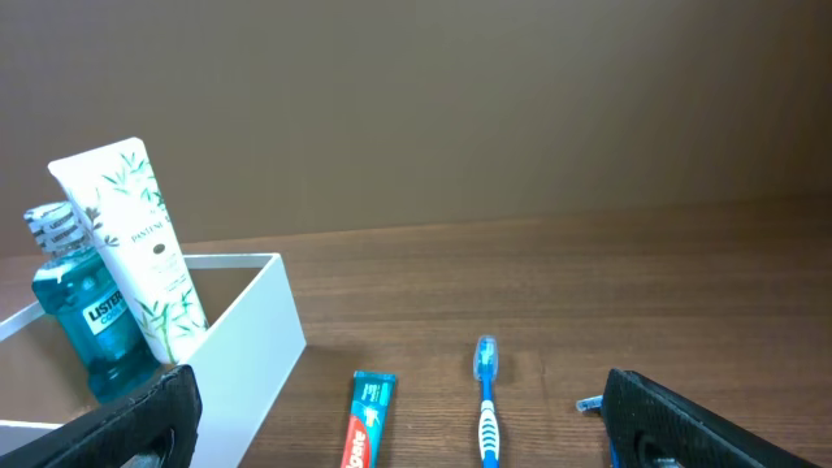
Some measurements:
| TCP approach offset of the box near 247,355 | 171 millimetres |
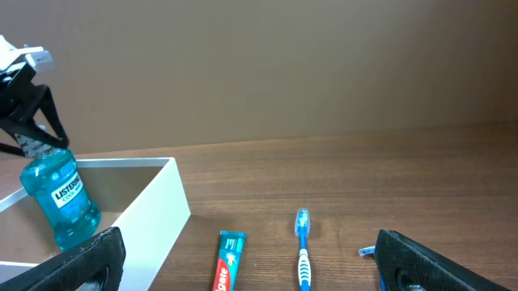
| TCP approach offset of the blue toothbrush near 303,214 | 203 millimetres |
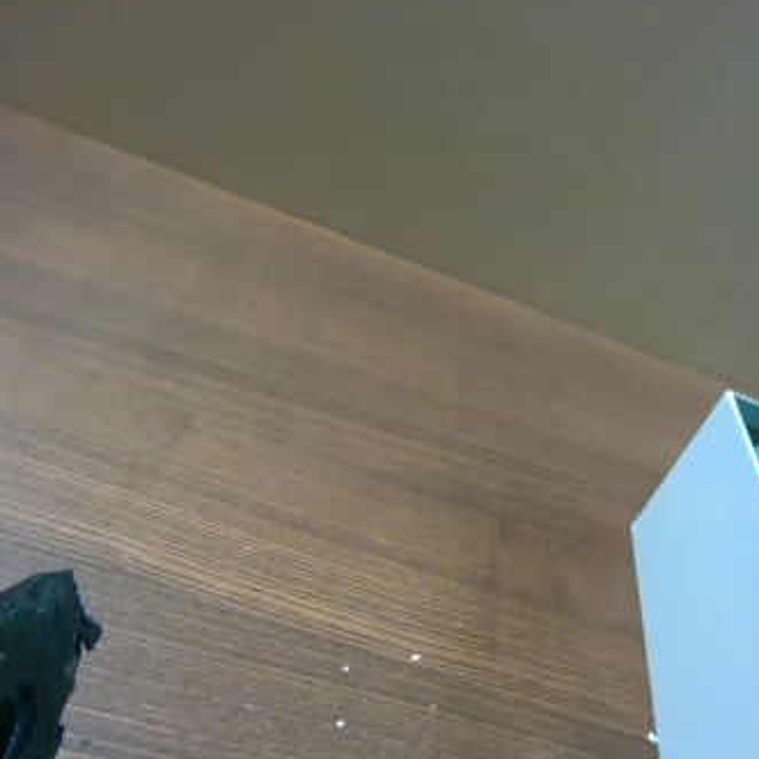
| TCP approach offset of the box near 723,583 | 165 millimetres |
